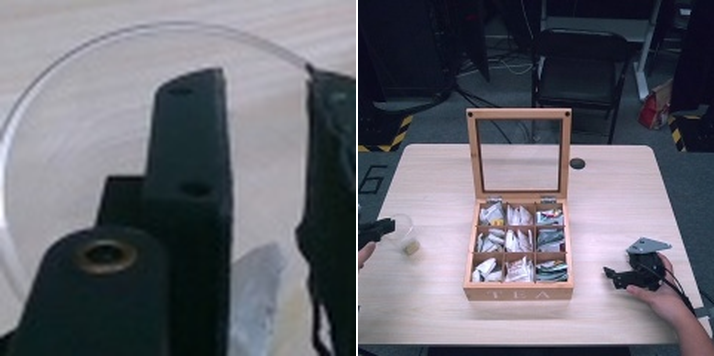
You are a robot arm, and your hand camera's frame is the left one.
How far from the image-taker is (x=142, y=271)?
70 millimetres

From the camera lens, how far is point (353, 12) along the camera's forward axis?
0.28m

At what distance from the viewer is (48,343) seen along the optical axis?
0.06 metres

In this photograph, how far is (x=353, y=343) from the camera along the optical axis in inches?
3.26

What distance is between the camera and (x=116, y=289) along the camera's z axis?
0.07 meters

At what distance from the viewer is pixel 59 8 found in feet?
0.88
